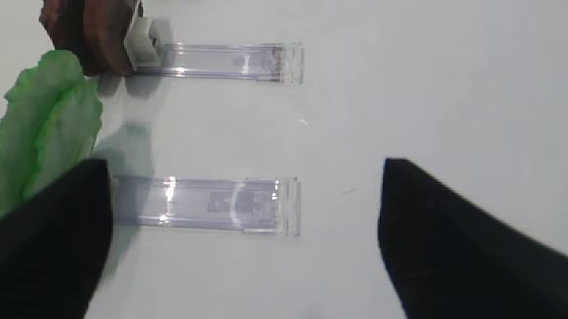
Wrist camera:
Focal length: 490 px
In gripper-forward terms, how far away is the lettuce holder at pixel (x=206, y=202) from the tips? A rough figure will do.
~0.19 m

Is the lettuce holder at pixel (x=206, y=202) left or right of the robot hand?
left

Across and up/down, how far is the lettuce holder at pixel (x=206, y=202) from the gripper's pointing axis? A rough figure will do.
left by 0.03 m and down by 0.13 m

